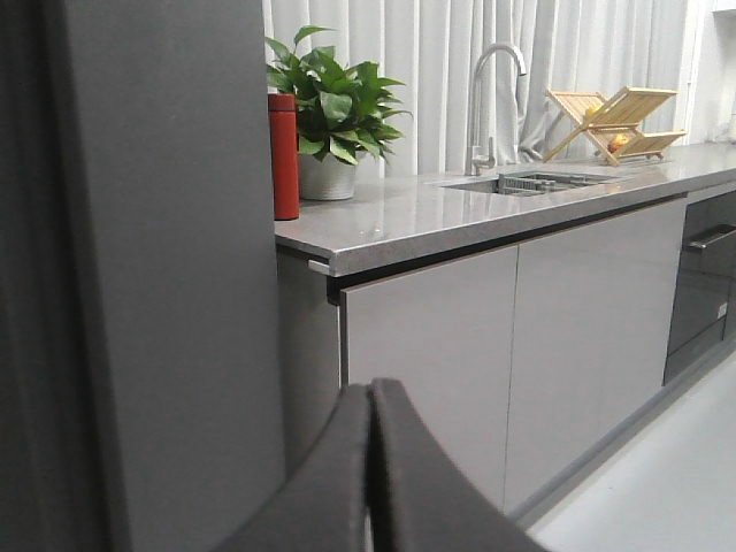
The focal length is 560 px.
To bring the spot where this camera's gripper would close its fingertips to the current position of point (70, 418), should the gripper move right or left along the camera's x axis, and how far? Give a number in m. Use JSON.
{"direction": "left", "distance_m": 0.203}

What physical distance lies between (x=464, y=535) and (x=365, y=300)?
2.833 ft

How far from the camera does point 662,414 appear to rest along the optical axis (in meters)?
2.145

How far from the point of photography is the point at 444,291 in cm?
105.1

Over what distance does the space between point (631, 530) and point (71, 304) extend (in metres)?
1.677

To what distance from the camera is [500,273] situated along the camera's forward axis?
117.3cm

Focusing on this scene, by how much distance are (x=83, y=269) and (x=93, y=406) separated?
96 millimetres

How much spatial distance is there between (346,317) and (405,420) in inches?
32.17

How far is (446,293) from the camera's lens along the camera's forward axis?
1.058 metres

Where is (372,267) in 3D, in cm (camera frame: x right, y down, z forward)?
(-0.1, 0.5, 89.5)

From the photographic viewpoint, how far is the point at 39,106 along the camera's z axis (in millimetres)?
349

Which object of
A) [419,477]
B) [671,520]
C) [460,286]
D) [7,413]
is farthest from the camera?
[671,520]

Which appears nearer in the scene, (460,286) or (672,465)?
(460,286)

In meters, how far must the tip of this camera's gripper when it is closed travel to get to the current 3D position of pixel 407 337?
0.896

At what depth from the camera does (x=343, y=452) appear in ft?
0.278

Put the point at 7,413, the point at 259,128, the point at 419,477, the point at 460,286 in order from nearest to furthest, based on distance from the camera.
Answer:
the point at 419,477
the point at 7,413
the point at 259,128
the point at 460,286

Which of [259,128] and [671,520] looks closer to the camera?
[259,128]

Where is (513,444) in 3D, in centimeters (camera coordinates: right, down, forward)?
(33.2, 42.5, 133.3)

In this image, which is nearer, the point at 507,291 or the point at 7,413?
the point at 7,413

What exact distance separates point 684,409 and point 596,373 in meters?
0.844

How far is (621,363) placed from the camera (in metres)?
1.724

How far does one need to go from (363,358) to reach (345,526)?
0.894 m

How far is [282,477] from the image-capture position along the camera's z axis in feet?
2.852

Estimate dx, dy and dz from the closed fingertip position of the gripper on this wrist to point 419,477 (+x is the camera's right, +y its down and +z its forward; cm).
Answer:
(0.6, -0.2, -3.9)

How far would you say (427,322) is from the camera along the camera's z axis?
40.69 inches

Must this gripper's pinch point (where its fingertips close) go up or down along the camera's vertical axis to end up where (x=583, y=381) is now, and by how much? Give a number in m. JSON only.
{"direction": "down", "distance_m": 0.290}

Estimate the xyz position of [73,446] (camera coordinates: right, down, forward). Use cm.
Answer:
(-20.4, 12.4, 38.6)
